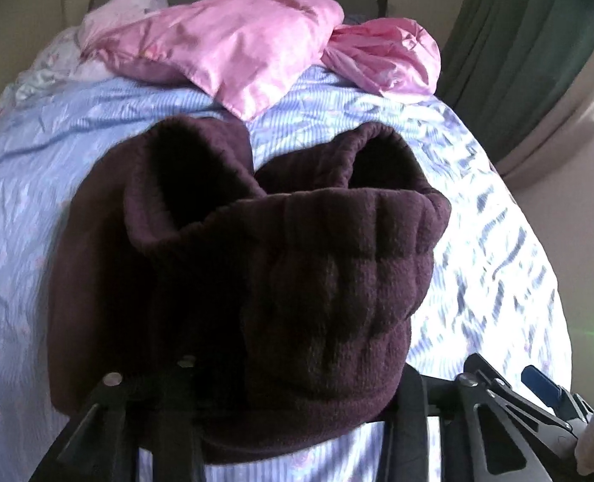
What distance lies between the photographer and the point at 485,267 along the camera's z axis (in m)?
0.309

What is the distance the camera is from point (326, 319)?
6.3cm

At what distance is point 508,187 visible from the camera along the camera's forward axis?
41.53 inches

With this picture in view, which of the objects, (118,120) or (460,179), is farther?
(460,179)

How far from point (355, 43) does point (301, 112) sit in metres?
0.282

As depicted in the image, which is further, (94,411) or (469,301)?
(469,301)

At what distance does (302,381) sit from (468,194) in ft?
1.448

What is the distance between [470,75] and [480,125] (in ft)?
1.216

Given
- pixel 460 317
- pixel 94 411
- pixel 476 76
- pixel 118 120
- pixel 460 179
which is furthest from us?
pixel 476 76

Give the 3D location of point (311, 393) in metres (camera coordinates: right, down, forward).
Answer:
(0.004, 0.040, 0.061)

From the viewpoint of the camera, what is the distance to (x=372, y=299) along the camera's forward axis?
0.061 m

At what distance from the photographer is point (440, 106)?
1.858 feet

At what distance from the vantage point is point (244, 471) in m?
0.153

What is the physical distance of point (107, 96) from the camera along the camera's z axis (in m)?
0.319

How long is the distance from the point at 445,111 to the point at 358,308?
0.728 metres

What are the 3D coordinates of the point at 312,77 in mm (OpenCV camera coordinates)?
(34, -341, 469)

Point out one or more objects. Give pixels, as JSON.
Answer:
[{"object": "green curtain", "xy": [519, 32]}, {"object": "blue striped bedsheet", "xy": [18, 223]}]

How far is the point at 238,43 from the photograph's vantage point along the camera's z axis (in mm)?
325
